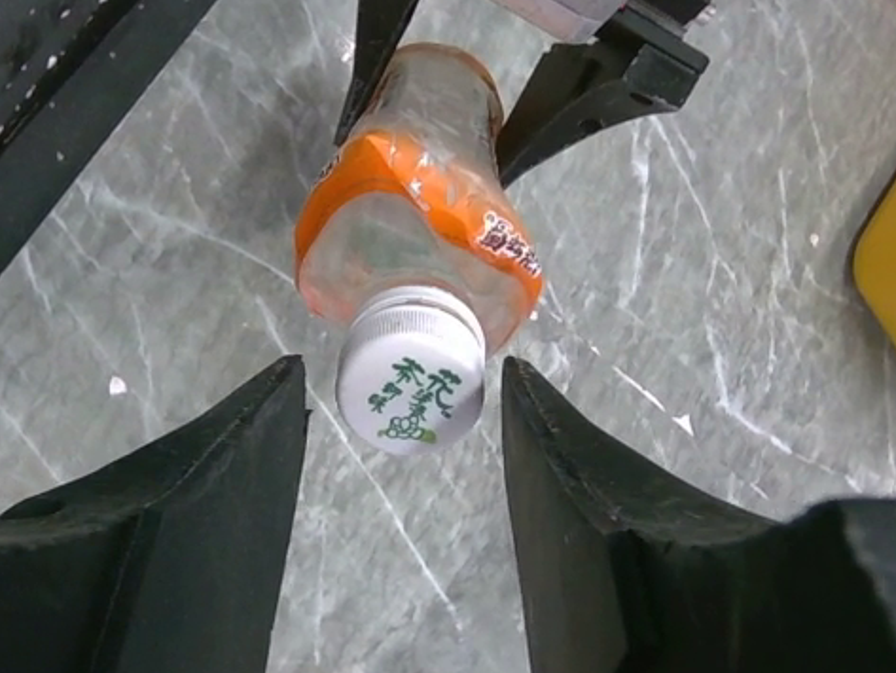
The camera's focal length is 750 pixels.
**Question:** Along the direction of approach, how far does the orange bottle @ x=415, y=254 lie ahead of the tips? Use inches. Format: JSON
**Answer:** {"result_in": 1.5}

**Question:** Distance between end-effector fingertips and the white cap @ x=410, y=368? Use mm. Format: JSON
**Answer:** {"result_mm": 6}

